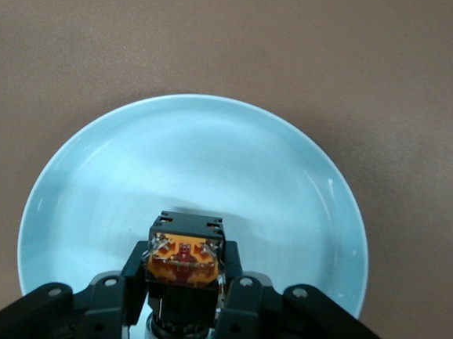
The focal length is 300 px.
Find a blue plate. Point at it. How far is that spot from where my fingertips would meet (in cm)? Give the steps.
Where the fingertips would meet: pixel (185, 269), depth ≈ 16.4 cm
Blue plate: pixel (215, 155), depth ≈ 16.2 cm
Ahead = object depth - fingertip depth = 16.2 - 16.4 = -0.2 cm
Right of the fingertips ≈ 1.6 cm
Down from the fingertips ≈ -6.2 cm
Straight-line distance = √(ahead² + right² + down²) = √((-0.2)² + 1.6² + (-6.2)²) = 6.4 cm
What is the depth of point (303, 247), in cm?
16.8
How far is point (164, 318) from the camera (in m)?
0.128
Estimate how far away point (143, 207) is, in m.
0.168
